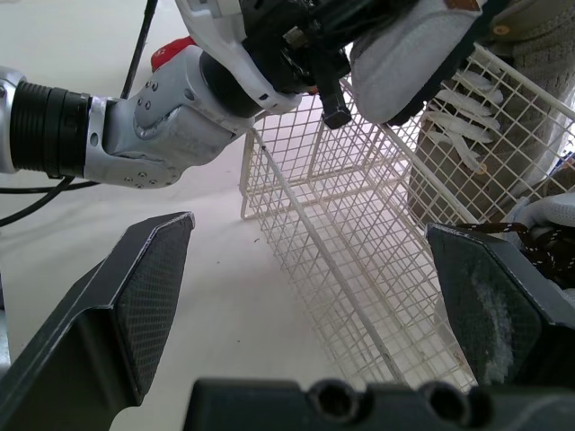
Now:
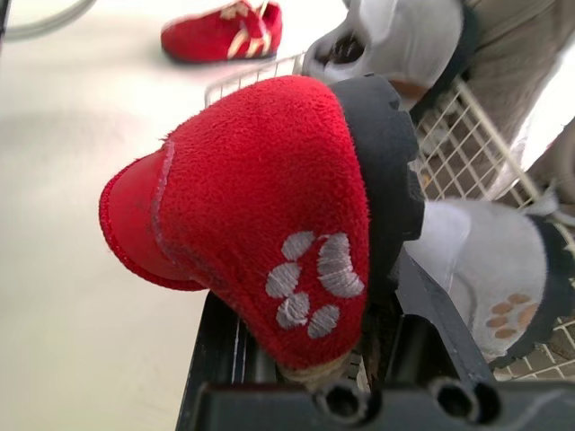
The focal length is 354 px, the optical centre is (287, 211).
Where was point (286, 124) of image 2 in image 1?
moved
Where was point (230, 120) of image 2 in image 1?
moved
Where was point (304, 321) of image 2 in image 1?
out of view
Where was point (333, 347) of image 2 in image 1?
moved
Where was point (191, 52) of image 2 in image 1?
hidden
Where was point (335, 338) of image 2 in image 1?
moved
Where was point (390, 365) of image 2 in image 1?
on the gripper
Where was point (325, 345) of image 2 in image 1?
moved
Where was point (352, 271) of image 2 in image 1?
out of view
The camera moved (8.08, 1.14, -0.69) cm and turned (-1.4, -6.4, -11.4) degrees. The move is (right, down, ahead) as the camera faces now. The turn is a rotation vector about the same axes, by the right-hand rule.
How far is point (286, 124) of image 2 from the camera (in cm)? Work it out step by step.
Match in image 1: it moved, so can't triangulate
Estimated depth ≈ 5.6 cm
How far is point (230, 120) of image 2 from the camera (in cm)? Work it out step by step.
Match in image 1: it moved, so can't triangulate
Estimated depth ≈ 6.0 cm
